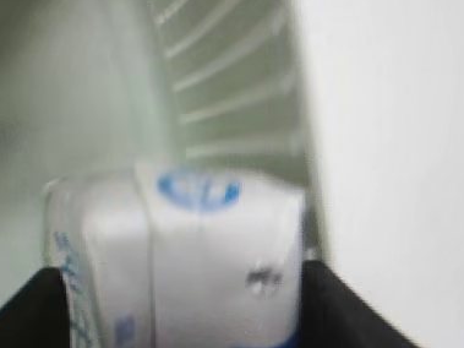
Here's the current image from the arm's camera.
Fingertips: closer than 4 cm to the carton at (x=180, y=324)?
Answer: Yes
